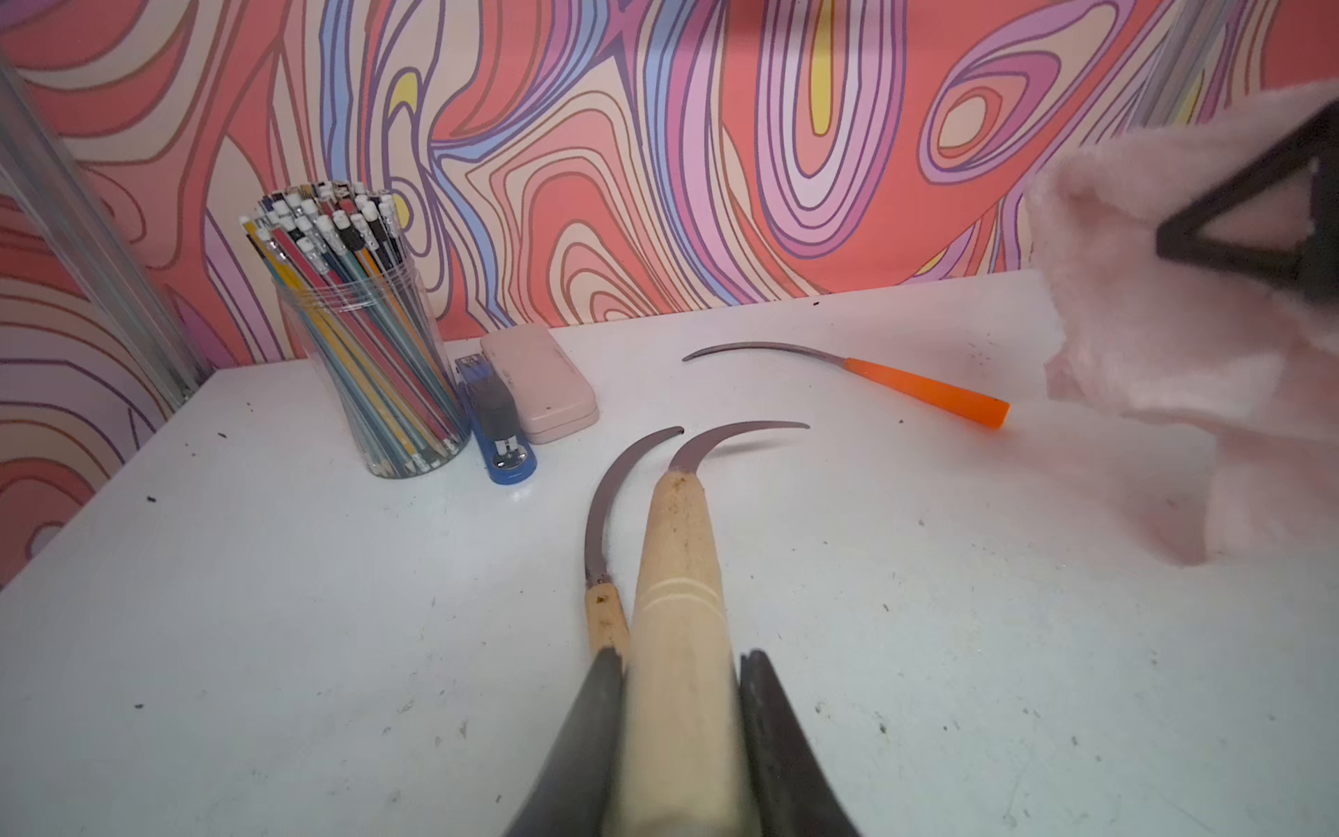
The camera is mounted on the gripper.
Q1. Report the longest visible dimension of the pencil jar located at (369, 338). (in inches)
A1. 5.7 in.

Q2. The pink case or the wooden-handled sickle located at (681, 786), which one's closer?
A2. The wooden-handled sickle.

